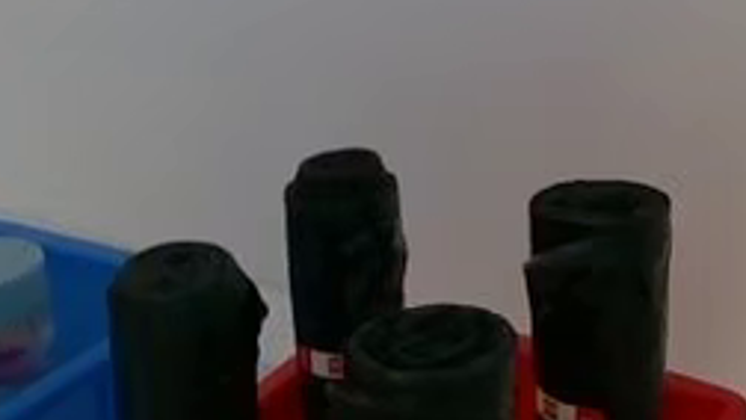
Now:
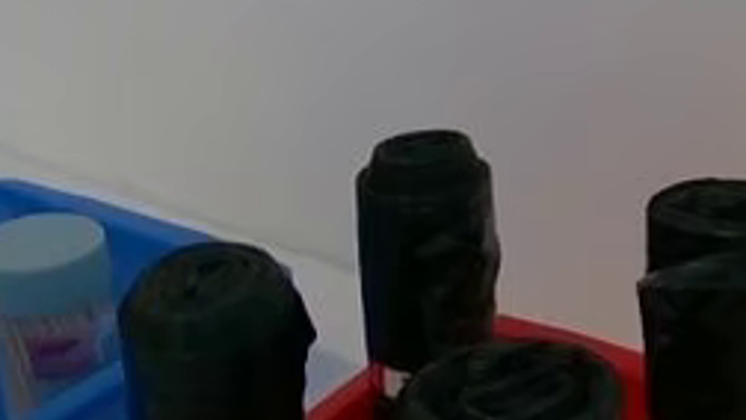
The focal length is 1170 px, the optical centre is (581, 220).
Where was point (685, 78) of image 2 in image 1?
[557, 100]
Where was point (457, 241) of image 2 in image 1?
[372, 239]
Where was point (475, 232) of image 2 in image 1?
[386, 232]
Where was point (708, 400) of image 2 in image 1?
[585, 359]
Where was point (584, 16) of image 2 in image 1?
[467, 49]
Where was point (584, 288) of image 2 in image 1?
[475, 288]
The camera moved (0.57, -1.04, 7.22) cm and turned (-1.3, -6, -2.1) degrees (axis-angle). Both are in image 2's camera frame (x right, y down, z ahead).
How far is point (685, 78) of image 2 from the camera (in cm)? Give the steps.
In image 1: (557, 100)
Lens distortion: small
Without the rotation = (557, 100) rotated by (1.3, 6, 2.1) degrees = (685, 74)
Shift in y = 74 − 78 = -4 px, too small to triangulate
Depth ≈ 47.1 cm
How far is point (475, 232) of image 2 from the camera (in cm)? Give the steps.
In image 1: (386, 232)
Lens distortion: small
Without the rotation = (386, 232) rotated by (1.3, 6, 2.1) degrees = (510, 201)
Shift in x = 510 − 475 = 35 px
Pixels from centre = 510 − 581 = -71 px
Depth = (focal length × move right − pixels from centre × move ahead) ÷ shift = (1170 × 0.57 − (-71) × 7.22) ÷ 35 = (666.9 − (-512.62)) ÷ 35 = 1179.52 ÷ 35 = 33.7 cm
